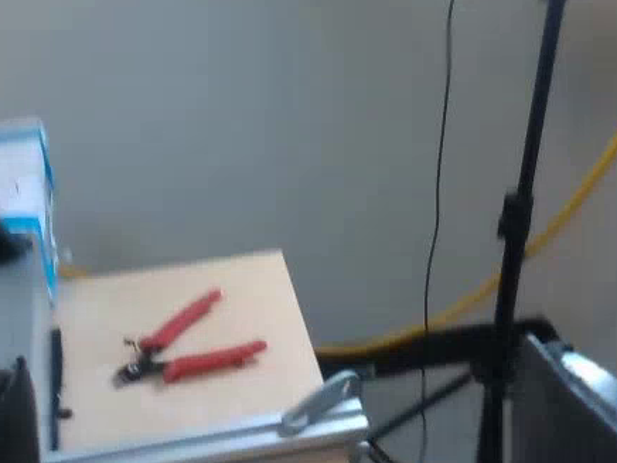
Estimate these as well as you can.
What distance separates the surface at (511,298) from the light stand at (524,225)? 11 cm
What distance separates the surface at (528,217) from the surface at (384,38)? 47 cm
What distance separates the surface at (595,74) from the metal rail at (197,445)? 105 cm
